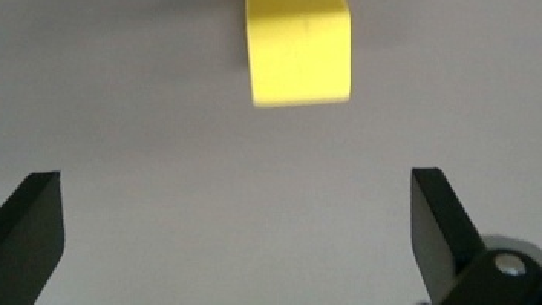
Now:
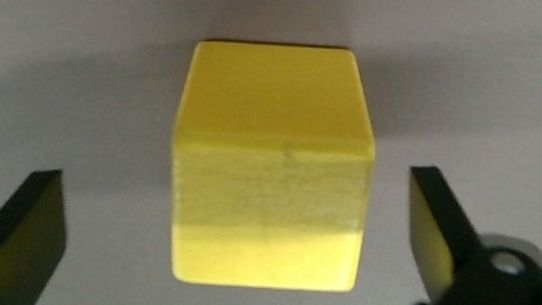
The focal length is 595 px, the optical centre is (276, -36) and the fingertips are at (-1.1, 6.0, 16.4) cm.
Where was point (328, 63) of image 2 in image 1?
out of view
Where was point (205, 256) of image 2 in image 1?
[270, 91]
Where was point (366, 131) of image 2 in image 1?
[345, 6]
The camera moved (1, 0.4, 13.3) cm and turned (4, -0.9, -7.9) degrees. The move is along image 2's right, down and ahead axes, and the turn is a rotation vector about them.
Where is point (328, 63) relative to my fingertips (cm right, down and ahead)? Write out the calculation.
Match in image 1: out of view, so can't triangulate
Estimated depth ≈ 17.2 cm
Right of the camera = (x − centre x) × depth / focal length = (328 − 276) × 17.2 / 595 = 1.5 cm
Down from the camera = (y − centre y) × depth / focal length = (63 − (-36)) × 17.2 / 595 = 2.9 cm
Offset = (right, down, depth) − fingertips = (1.5, 2.9, 17.2) − (-1.1, 6.0, 16.4) = (2.6, -3.1, 0.8) cm
Would closing now pinch that exact spot? no
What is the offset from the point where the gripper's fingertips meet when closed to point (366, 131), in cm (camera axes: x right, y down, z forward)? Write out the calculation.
Match in image 1: (345, 6)
Lens distortion: small
With the camera's turn undone = (345, 6) rotated by (-4, 0.9, 7.9) degrees = (346, 58)
Shift in y = 58 − 131 = -73 px
Pixels from centre = 58 − (-36) = 94 px
Depth = (focal length × move down − pixels from centre × move ahead) / shift = (595 × 0.4 − 94 × 13.3) / (-73) = (238 − 1250.2) / (-73) = -1012.2 / (-73) = 13.9 cm
Right of the camera = (x − centre x) × depth / focal length = (366 − 276) × 13.9 / 595 = 2.1 cm
Down from the camera = (y − centre y) × depth / focal length = (131 − (-36)) × 13.9 / 595 = 3.9 cm
Offset = (right, down, depth) − fingertips = (2.1, 3.9, 13.9) − (-1.1, 6.0, 16.4) = (3.2, -2.1, -2.5) cm
Would closing now pinch that exact spot? no
